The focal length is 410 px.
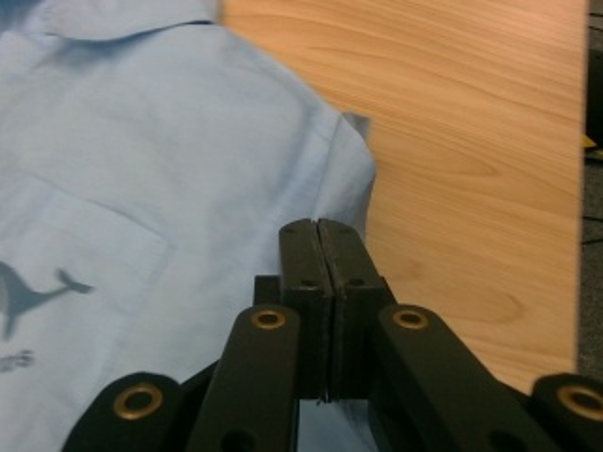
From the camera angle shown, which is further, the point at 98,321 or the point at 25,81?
the point at 25,81

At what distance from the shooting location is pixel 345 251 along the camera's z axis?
0.091m

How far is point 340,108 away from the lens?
20.4cm

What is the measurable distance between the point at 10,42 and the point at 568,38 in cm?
30.2

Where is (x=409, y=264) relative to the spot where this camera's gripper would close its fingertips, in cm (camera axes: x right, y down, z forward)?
(4.2, 0.7, 5.8)

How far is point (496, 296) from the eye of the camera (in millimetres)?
168

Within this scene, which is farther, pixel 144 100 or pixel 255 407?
pixel 144 100

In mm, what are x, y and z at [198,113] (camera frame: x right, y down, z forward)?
(-46, -50, 179)

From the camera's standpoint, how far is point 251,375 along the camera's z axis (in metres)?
0.059

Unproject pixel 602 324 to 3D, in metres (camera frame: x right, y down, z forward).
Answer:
(0.591, 0.195, 0.836)

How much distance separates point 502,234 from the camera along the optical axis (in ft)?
0.593

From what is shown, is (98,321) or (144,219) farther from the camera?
(144,219)

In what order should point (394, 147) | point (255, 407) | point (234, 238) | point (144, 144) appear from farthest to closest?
point (394, 147) > point (144, 144) > point (234, 238) > point (255, 407)

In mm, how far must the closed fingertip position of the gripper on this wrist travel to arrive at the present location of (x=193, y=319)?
47

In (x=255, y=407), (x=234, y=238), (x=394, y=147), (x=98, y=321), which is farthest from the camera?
(x=394, y=147)

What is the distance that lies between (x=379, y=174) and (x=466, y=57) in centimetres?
9.7

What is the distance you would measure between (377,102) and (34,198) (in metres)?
0.162

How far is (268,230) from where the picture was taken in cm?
15.5

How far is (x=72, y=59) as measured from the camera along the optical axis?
7.45 inches

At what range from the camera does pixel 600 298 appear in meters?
0.860

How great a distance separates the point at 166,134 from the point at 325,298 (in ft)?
0.415

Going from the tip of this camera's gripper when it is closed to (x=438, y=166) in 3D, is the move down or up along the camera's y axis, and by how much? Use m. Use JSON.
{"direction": "up", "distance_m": 0.036}

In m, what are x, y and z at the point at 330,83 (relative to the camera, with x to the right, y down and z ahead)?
(0.015, -0.073, 0.211)

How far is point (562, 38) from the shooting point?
0.244 m

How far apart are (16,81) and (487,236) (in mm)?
225

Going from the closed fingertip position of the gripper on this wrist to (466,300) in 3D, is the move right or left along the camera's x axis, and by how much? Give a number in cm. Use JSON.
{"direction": "right", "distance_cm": 6.3}

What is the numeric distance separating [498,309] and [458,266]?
22 mm
